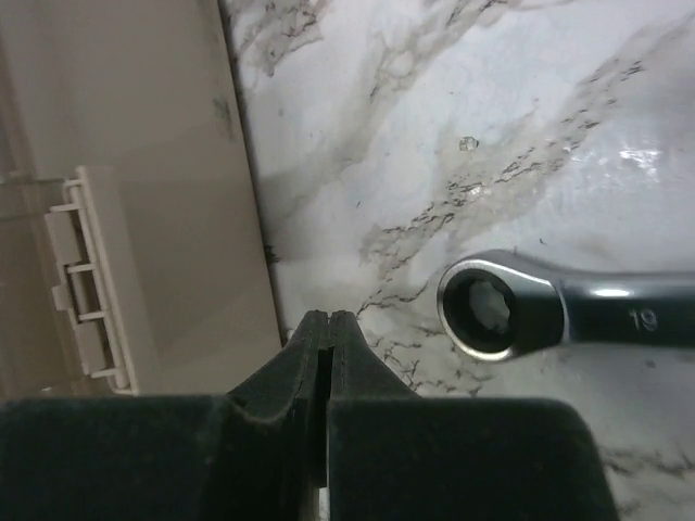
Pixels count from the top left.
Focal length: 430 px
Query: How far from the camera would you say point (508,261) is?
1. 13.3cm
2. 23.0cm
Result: 1. 13.3cm
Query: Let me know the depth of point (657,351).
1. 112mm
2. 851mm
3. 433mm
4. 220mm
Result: 1. 112mm
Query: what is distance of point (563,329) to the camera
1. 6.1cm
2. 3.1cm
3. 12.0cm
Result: 3. 12.0cm
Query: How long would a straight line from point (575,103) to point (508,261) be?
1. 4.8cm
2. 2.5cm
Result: 1. 4.8cm
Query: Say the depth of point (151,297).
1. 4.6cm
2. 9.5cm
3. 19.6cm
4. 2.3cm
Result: 3. 19.6cm
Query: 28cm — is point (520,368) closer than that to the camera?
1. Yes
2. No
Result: 1. Yes
